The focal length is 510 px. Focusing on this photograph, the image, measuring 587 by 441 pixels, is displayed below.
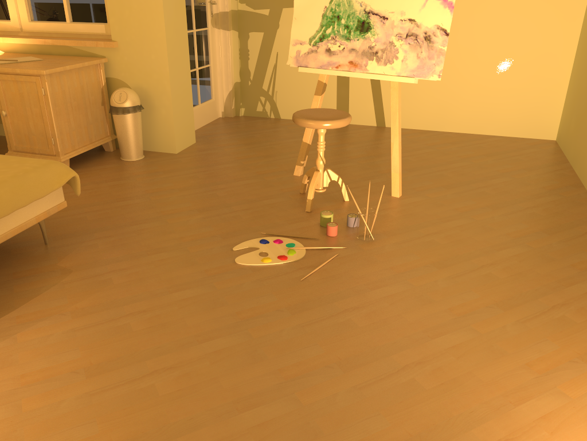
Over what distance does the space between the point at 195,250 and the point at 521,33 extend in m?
3.41

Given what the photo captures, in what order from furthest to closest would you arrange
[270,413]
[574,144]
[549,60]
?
[549,60]
[574,144]
[270,413]

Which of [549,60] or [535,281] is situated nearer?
[535,281]

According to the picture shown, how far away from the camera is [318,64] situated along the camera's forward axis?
3320mm

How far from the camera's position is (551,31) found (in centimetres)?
421

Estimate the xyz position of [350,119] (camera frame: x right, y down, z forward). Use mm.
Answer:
(328, -581, 2921)

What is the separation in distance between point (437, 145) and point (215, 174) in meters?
1.95

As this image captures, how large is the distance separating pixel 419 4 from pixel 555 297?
1.79 metres

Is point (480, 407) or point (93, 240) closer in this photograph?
point (480, 407)

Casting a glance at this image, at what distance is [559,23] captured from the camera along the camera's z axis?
4.17 meters

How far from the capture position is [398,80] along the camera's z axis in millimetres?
3055

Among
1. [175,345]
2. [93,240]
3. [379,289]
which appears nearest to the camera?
[175,345]

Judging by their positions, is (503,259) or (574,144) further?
(574,144)

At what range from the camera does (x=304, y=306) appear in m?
2.15

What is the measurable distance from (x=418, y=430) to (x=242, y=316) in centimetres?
83

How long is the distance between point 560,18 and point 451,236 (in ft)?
8.49

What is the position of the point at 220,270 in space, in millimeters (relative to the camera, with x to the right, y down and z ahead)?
(-347, 238, 2413)

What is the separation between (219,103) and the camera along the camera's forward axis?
203 inches

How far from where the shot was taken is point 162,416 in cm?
159

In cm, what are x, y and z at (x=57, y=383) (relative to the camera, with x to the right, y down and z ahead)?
(-80, 55, 172)

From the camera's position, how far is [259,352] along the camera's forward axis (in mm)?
1877

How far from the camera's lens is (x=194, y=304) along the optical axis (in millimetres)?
2155

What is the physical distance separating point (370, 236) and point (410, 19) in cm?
133
